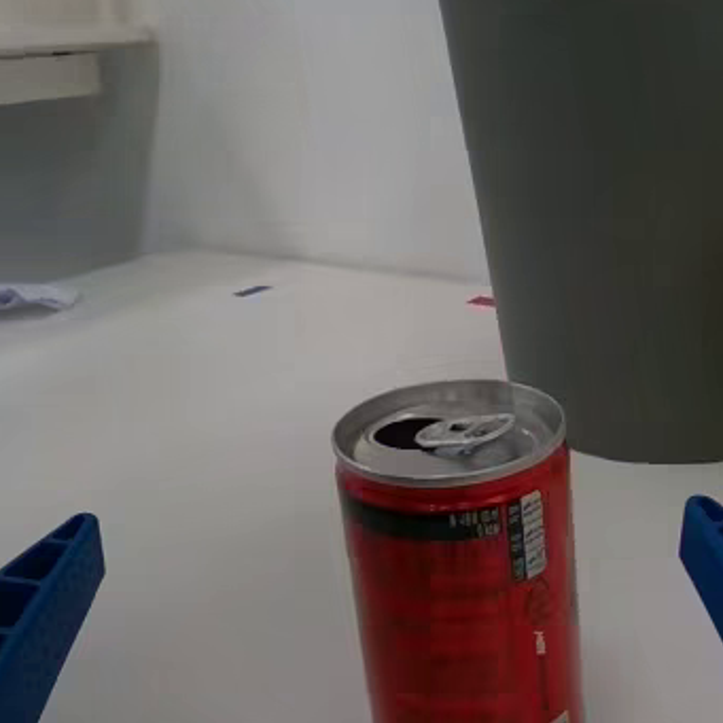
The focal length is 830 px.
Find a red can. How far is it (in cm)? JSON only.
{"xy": [465, 628], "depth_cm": 16.8}
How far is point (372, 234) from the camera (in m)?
0.800
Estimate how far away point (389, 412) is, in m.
0.197
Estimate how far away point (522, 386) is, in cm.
19.7
